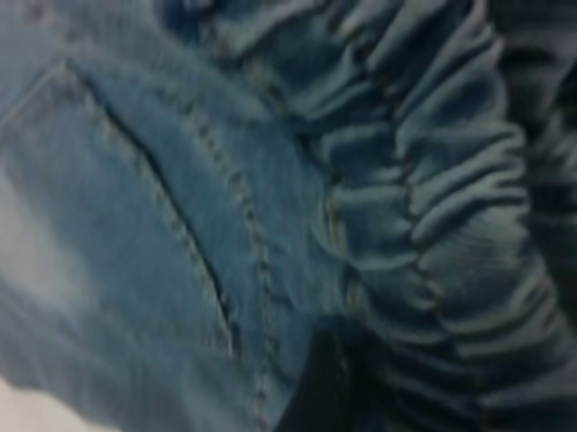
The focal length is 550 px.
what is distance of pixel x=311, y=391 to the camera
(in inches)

3.8 inches

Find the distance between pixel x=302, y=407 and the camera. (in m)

0.093 meters

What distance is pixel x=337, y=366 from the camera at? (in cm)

10.6 centimeters

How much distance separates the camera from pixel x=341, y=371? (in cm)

10.5 centimeters

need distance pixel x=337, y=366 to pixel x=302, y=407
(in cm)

1.6 centimeters

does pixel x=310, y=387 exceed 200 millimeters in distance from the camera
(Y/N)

N

